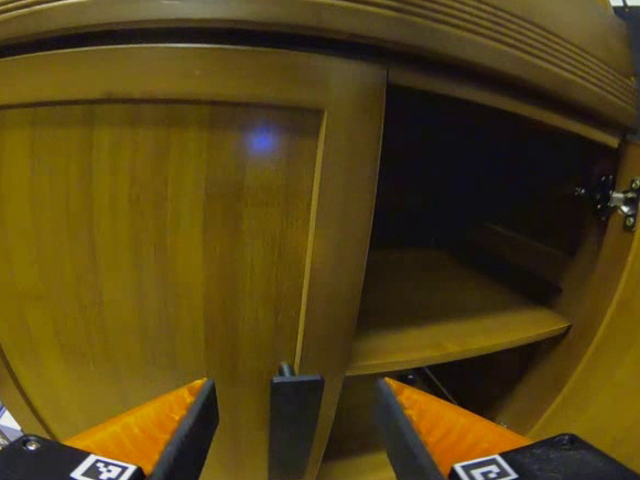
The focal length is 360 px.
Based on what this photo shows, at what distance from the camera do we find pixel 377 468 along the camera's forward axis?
375 millimetres

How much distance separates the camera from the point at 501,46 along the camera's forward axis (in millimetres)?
161

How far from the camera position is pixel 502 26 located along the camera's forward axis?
15.8cm

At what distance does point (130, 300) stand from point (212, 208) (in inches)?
2.97

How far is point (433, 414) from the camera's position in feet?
0.37

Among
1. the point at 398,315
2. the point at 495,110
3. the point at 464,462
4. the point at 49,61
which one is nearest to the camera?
the point at 464,462

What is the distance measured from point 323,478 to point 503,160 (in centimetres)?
52.0

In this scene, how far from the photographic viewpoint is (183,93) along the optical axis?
0.459ft

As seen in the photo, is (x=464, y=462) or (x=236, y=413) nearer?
(x=464, y=462)

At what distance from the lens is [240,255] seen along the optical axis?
0.18 metres

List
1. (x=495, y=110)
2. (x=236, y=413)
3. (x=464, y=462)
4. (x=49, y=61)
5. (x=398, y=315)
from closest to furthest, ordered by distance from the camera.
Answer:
(x=464, y=462) < (x=49, y=61) < (x=495, y=110) < (x=236, y=413) < (x=398, y=315)

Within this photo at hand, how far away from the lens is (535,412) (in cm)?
32.5

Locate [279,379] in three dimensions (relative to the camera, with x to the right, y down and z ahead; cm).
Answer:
(-2.1, 8.6, 17.7)

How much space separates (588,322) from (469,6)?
0.34 m

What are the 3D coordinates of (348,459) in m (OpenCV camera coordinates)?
(0.044, 0.337, 0.390)

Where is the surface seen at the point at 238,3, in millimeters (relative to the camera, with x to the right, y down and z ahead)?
(-36, -125, 127)

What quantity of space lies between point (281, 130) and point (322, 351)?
151 mm

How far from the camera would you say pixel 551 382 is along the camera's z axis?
0.31m

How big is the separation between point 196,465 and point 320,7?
229 millimetres

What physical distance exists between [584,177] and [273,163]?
32.1cm

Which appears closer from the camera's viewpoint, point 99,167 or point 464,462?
point 464,462

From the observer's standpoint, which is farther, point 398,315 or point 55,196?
point 398,315

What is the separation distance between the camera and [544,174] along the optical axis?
0.34m
